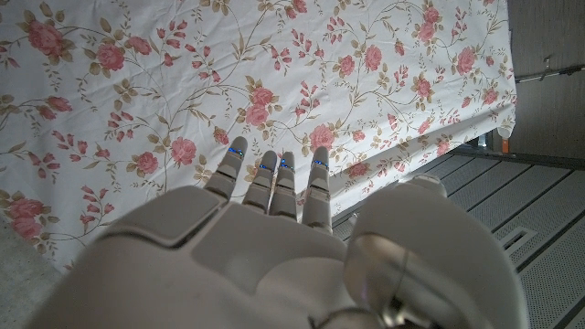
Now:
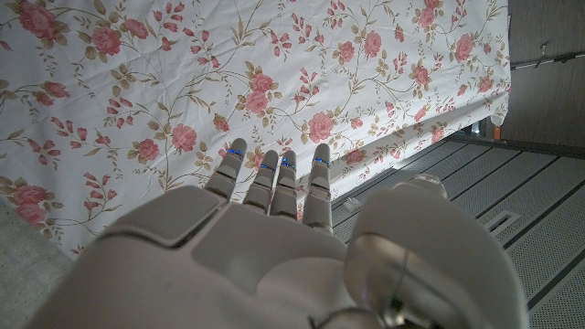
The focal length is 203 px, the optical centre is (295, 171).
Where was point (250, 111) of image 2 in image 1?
[251, 123]
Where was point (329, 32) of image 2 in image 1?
[329, 47]
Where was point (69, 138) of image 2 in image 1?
[69, 151]
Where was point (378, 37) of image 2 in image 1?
[379, 50]
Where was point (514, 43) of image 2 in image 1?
[516, 56]
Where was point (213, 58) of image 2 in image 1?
[214, 72]
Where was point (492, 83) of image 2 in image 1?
[497, 95]
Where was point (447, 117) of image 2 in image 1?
[452, 129]
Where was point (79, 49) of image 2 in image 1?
[84, 65]
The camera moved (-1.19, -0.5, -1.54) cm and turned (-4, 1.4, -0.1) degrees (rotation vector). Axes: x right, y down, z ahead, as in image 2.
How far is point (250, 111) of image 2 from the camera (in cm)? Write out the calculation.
Same point in image 1: (251, 123)
Lens distortion: small
Corrected for the turn = (251, 123) rotated by (4, -1.4, 0.1) degrees = (245, 107)
Disparity in x = 245 - 250 = -5 px, too small to triangulate
Estimated depth ~ 56.2 cm
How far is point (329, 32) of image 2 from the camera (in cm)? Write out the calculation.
Same point in image 1: (329, 47)
Lens distortion: small, but non-square pixels can throw off triangulation
Estimated depth ~ 57.2 cm
